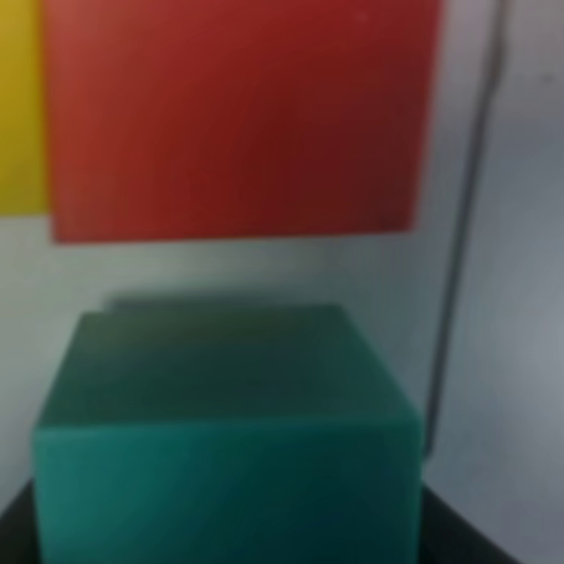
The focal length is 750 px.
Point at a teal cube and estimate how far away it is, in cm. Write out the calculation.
Location: (230, 452)
Endpoints: (34, 451), (420, 451)
Apparent size = 420 − 34 = 386 px
Actual size ≈ 4.4 cm
Distance = focal length × actual size ÷ apparent size = 750 × 4.4 ÷ 386 = 8.5 cm
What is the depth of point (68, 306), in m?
0.119
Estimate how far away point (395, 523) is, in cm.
8.9
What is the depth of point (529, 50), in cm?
11.2
